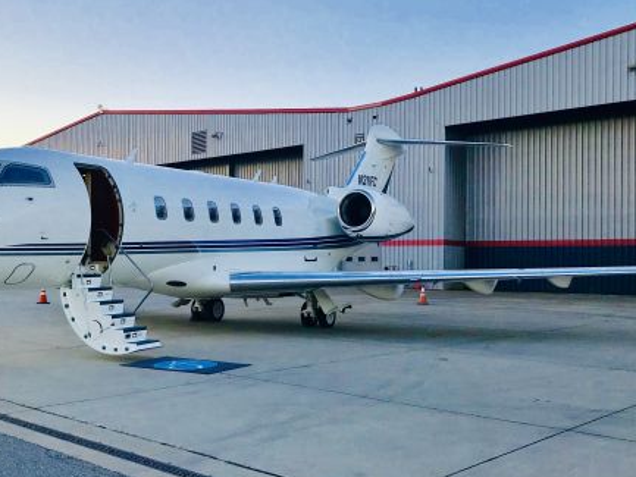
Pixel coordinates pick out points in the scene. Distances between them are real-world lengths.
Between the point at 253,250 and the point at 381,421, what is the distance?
26.1 feet

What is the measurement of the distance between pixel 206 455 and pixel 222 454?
0.12 meters

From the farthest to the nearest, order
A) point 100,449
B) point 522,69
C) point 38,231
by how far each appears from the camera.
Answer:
point 522,69, point 38,231, point 100,449

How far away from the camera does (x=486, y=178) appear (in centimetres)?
2732

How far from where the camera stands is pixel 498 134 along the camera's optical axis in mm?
26887

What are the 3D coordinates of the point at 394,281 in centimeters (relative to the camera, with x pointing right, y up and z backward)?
(128, -72, -1245)

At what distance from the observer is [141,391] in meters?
7.39

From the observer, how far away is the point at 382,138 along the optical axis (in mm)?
18088

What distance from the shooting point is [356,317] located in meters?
16.7

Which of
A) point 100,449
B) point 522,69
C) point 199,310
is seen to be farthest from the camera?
point 522,69

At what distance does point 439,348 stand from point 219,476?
6807 millimetres

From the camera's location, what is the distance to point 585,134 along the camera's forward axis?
25.0 meters

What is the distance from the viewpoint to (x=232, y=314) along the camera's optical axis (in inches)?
664

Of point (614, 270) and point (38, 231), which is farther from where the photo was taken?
point (614, 270)

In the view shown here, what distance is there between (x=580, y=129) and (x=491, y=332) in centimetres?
1401

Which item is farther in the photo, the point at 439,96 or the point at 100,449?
the point at 439,96

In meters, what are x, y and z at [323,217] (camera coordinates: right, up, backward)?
(0.12, 0.45, -16.15)

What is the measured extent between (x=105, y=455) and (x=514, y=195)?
23.4 metres

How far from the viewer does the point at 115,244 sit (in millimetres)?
11399

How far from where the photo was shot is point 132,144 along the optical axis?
1348 inches

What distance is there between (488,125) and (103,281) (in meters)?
18.2

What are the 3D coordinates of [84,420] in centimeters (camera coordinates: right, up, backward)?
(-200, -156, -612)

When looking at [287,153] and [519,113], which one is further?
[287,153]
